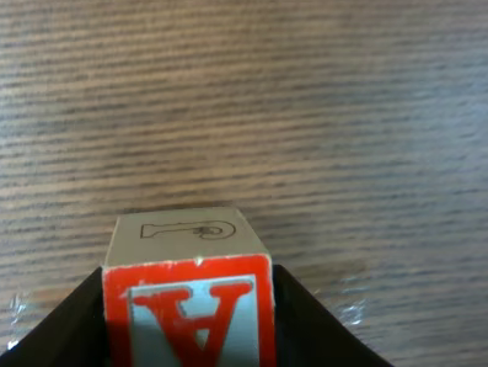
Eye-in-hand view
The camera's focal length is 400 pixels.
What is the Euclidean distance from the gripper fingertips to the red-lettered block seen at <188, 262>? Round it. 3cm
